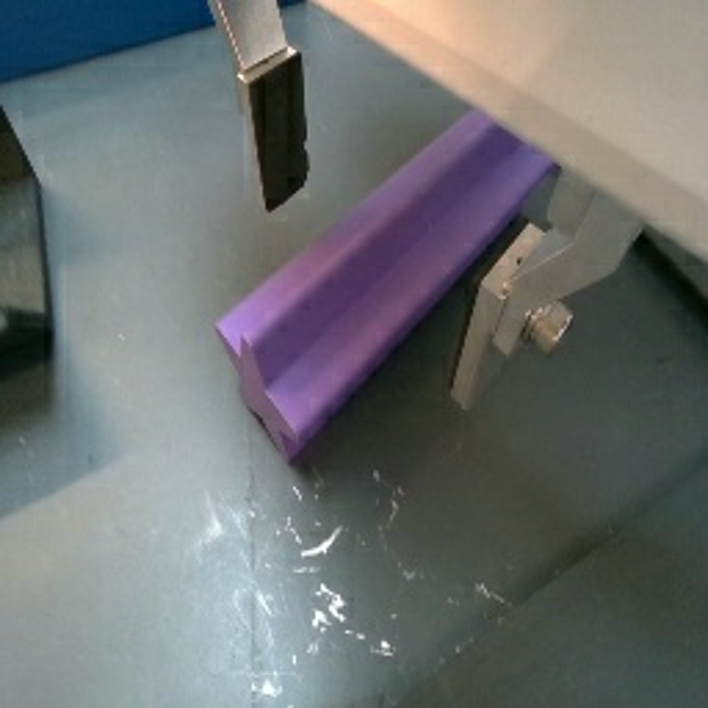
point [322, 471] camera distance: 15.1 centimetres
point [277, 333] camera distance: 12.8 centimetres
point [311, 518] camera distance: 14.3 centimetres
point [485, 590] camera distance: 13.5 centimetres
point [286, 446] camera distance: 14.5 centimetres
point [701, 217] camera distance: 5.6 centimetres
